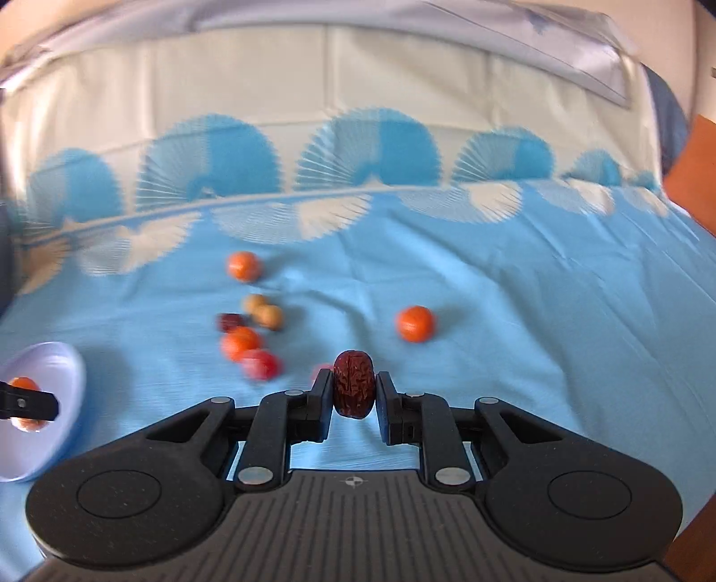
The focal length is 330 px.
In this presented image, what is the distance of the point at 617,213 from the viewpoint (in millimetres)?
548

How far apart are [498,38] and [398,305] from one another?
572 mm

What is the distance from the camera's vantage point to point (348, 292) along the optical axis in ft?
1.26

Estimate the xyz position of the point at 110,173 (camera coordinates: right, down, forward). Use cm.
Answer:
(-44.2, -22.9, 45.4)

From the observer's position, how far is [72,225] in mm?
467

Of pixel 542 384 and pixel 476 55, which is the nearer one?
pixel 542 384

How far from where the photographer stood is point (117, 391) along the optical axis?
27.7cm

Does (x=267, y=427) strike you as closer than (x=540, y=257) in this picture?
Yes

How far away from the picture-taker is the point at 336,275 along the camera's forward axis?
0.41 m

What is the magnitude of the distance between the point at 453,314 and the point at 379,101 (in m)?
0.40

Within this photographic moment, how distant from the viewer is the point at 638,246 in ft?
1.51

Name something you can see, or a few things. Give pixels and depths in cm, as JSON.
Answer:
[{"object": "dark red date", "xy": [354, 385], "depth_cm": 12.6}, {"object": "lone orange", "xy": [415, 323], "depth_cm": 31.8}]

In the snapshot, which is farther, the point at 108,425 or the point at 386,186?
the point at 386,186

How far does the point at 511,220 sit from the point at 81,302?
2.292 ft

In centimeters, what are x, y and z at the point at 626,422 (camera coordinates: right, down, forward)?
(26.6, 12.0, 23.2)

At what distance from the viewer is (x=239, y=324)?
33.9 centimetres

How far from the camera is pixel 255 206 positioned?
0.55 metres

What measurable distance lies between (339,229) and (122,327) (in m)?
0.33
